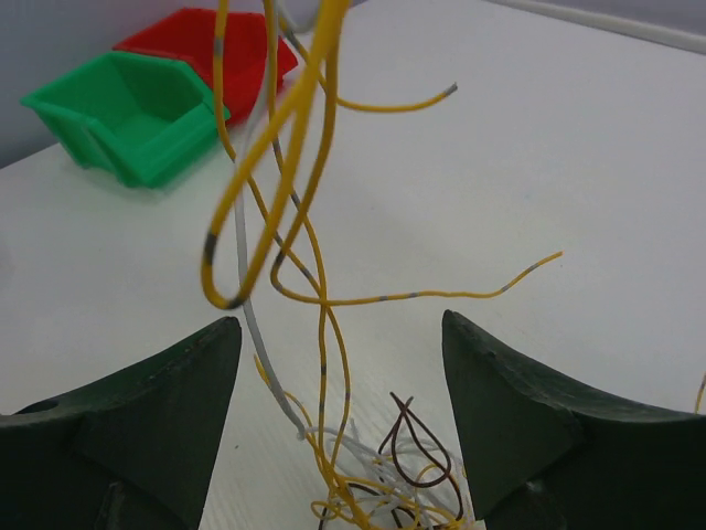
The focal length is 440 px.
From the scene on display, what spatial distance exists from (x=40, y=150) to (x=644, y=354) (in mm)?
699

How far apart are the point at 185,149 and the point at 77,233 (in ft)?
0.437

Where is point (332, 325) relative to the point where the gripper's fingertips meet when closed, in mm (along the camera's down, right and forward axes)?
(20, -10, 154)

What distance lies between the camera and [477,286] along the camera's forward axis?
304 millimetres

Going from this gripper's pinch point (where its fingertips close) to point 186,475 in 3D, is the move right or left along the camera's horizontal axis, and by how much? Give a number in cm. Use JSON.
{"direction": "left", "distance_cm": 3.4}

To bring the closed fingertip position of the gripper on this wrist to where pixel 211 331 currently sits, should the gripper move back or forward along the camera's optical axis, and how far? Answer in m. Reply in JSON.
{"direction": "back", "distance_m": 0.025}

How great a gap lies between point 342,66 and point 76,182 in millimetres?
346

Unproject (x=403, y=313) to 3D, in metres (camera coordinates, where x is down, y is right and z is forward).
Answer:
(0.031, 0.033, 0.301)

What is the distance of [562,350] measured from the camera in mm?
264

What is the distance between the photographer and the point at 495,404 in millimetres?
92

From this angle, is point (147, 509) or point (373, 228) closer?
point (147, 509)

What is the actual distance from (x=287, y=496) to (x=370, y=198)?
0.794ft

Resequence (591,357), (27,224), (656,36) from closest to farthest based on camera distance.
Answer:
(591,357) → (27,224) → (656,36)

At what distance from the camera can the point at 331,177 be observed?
411mm

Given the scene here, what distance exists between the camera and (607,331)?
26.7 cm

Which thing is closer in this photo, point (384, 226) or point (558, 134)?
point (384, 226)

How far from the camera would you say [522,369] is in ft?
0.309

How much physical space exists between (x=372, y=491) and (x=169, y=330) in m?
0.190

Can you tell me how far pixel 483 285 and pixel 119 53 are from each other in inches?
19.30

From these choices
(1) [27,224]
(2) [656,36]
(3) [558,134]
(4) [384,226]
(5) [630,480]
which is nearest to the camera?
(5) [630,480]

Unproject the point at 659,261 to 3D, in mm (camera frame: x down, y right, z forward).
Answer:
(-5, 206, 293)

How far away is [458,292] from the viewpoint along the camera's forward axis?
30.4 cm

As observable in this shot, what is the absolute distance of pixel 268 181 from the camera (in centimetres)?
42.4

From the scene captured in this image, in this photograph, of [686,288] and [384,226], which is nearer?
[686,288]

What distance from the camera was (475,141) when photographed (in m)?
0.409

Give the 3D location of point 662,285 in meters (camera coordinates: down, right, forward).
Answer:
(0.011, 0.200, 0.280)

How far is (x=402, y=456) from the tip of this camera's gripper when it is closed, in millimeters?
128
